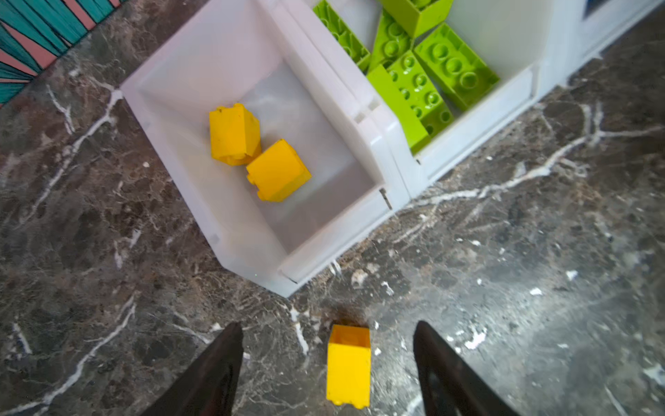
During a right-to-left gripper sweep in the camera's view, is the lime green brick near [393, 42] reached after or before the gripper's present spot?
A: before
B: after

A: before

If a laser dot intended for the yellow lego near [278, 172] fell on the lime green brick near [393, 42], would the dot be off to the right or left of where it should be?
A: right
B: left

A: right

